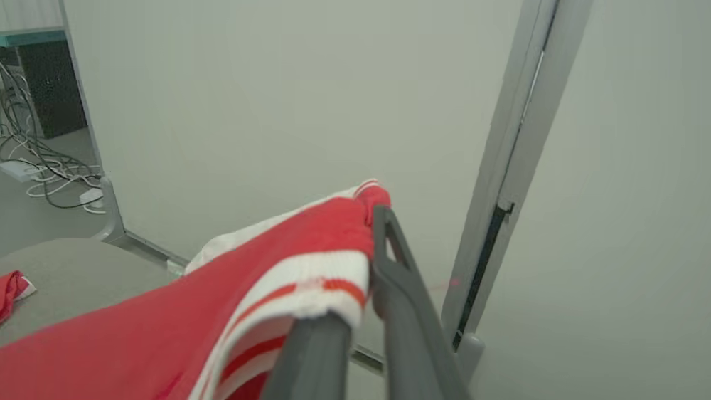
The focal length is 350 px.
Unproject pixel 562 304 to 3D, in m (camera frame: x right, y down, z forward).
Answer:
(0.308, 0.156, 0.503)

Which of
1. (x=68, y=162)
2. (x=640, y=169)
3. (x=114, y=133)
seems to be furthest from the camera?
(x=68, y=162)

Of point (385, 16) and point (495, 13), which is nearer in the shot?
point (495, 13)

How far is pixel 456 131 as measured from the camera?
1.592ft

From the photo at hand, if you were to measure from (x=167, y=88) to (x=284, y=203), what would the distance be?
360 millimetres

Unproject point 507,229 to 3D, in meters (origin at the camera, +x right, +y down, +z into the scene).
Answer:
(0.224, 0.043, 0.504)

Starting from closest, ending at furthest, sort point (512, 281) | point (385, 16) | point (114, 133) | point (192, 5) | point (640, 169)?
point (640, 169), point (385, 16), point (512, 281), point (192, 5), point (114, 133)

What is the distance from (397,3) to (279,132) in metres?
0.302

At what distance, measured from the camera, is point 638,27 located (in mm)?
342

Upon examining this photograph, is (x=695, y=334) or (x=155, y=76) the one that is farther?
(x=155, y=76)

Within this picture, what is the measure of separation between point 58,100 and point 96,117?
1.114m

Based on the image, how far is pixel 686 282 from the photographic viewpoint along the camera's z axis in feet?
1.335

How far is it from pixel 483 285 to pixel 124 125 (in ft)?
3.023

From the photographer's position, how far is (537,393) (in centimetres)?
58.6

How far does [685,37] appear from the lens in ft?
1.068

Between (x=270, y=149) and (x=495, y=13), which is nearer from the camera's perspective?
(x=495, y=13)

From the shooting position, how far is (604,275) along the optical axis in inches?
17.97

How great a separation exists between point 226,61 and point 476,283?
59.5cm

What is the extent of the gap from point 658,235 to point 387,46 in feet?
1.404

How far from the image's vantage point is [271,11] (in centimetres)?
55.8

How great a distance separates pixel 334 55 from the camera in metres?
0.533

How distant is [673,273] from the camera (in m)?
0.411

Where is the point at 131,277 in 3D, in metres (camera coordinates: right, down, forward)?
(-0.322, 0.111, 0.509)
